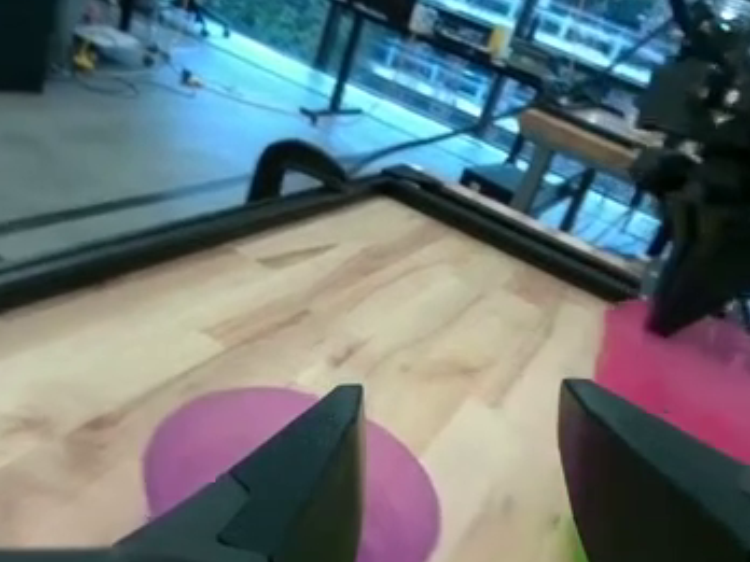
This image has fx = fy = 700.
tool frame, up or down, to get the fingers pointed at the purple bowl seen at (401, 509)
down
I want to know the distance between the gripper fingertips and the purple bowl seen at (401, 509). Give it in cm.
21.2 cm
